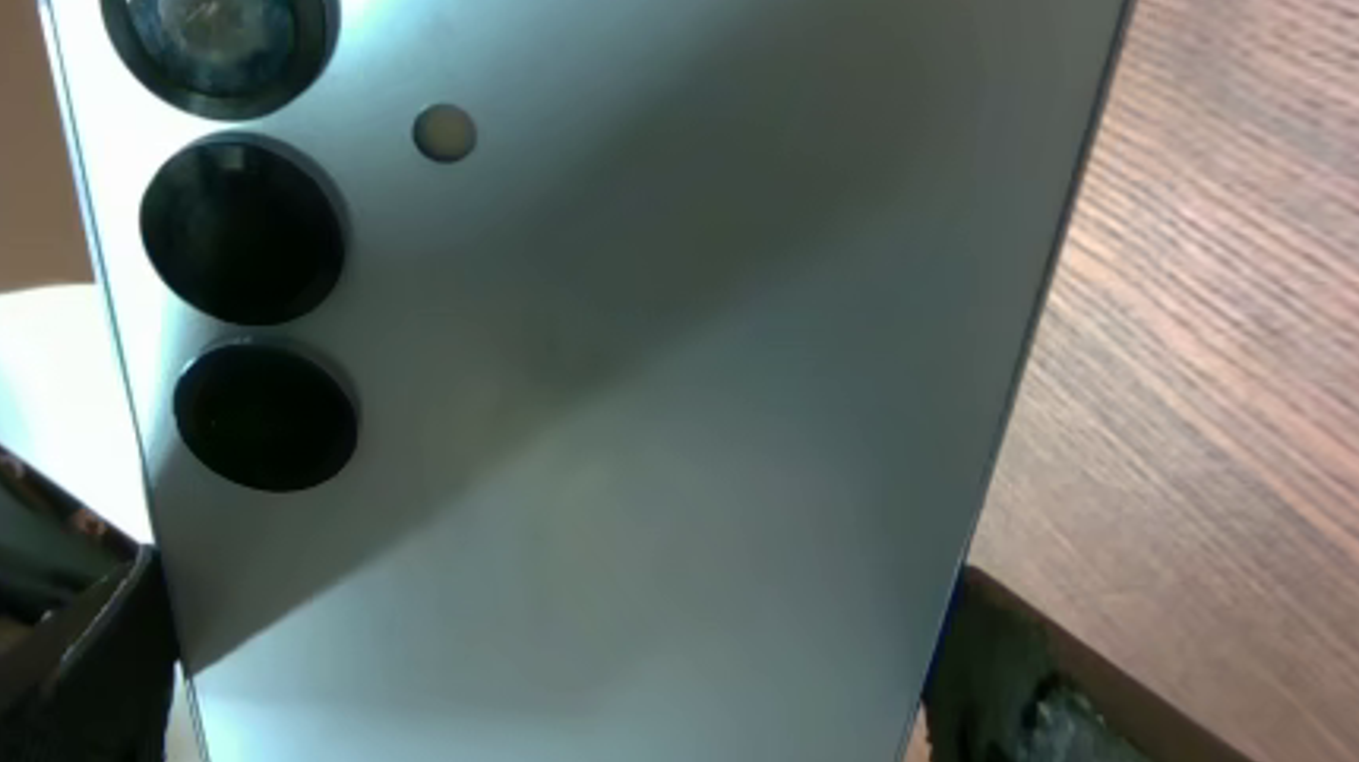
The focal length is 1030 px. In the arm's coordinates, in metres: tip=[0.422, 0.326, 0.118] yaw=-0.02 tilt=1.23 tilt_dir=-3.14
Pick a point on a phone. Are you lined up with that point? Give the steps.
Phone: at (583, 105)
Where the gripper would land if lowered straight down: (554, 616)
Error right in the picture ≈ 0.005 m
Error up in the picture ≈ 0.051 m
Picture right, in the arm's axes = (cos(yaw), sin(yaw)) = (cos(-0.02), sin(-0.02)) = (1.000, -0.020)
Picture up, in the arm's axes = (-sin(yaw), cos(yaw)) = (0.020, 1.000)
Move = error right × picture right + error up × picture up = 0.005 × (1.000, -0.020) + 0.051 × (0.020, 1.000) = (0.006, 0.051) m
Goal = tip + move = (0.422, 0.326) + (0.006, 0.051) = (0.428, 0.377) m
Length of the move = √(0.006² + 0.051²) = 0.051 m
Lined up (within 0.02 m)? 0.051 ≥ 0.02, so no
